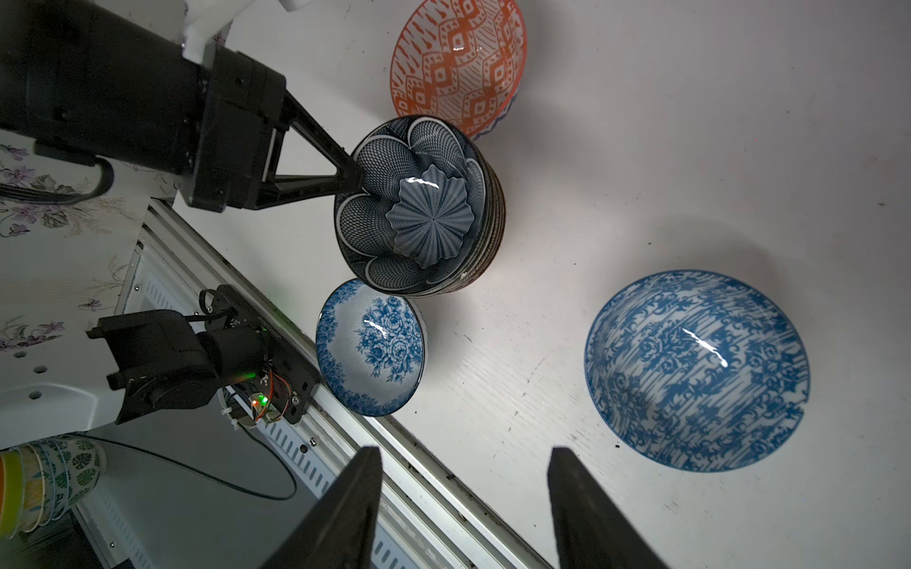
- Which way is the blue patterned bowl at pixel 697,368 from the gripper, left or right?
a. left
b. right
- b
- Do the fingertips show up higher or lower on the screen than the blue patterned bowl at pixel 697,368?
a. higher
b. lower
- b
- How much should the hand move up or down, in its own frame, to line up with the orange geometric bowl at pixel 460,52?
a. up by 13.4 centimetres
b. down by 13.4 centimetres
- a
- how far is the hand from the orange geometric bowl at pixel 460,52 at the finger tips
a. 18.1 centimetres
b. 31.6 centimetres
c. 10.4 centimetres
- b
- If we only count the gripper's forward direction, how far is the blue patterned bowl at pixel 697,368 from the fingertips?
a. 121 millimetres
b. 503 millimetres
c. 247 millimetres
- a
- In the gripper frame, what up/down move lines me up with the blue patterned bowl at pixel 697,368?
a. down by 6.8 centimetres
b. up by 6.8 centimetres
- a
